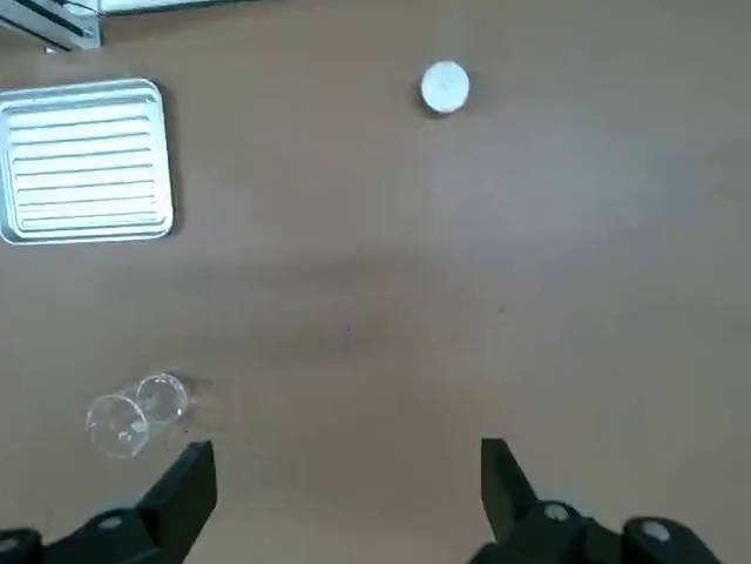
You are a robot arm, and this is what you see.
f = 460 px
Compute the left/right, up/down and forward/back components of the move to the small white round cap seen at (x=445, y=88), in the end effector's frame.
8.1 centimeters right, 22.6 centimeters up and 36.5 centimeters forward.
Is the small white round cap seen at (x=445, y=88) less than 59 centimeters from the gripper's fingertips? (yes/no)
Yes.
